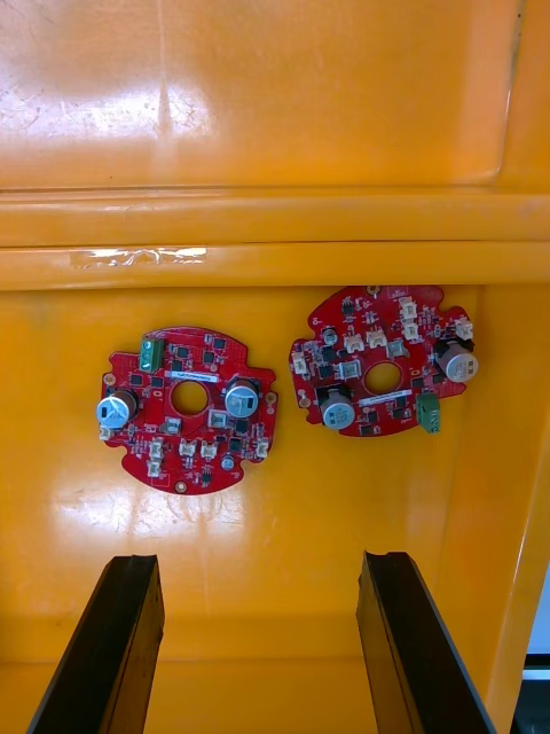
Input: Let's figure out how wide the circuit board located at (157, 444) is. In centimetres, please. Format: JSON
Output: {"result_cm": 8.8}
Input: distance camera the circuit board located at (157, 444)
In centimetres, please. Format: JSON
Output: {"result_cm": 23.6}
